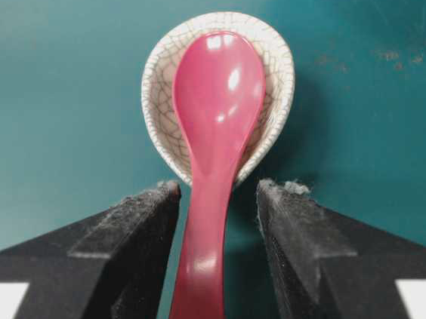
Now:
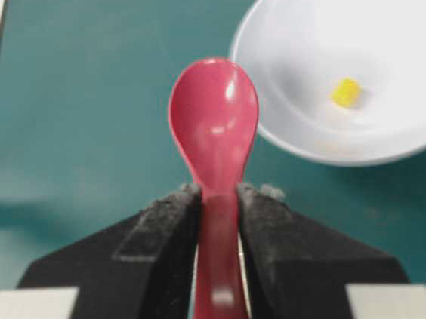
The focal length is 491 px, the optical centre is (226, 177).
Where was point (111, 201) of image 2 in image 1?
[47, 29]
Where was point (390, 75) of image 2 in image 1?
out of view
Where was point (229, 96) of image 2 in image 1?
moved
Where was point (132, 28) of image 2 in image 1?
out of view
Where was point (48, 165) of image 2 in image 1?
out of view
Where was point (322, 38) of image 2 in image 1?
out of view
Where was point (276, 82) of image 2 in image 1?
out of view
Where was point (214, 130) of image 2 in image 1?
moved
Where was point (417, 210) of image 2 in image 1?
out of view
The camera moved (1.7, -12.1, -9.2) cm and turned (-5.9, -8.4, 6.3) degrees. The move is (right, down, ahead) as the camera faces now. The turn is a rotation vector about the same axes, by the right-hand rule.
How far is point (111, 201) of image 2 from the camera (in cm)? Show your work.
In image 1: (47, 29)
Lens distortion: small
With the camera's turn undone = (47, 29) rotated by (5.9, 8.4, -6.3) degrees = (103, -3)
Disparity in y = -3 - 201 = -204 px
Pixels from centre = -3 - 177 = -180 px
Depth = (focal length * move down - pixels from centre * move ahead) / disparity = (491 * (-12.1) - (-180) * (-9.2)) / (-204) = (-5941.1 - 1656) / (-204) = -7597.1 / (-204) = 37.2 cm
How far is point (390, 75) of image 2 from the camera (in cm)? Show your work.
In image 1: out of view, so can't triangulate
Estimated depth ≈ 34.2 cm
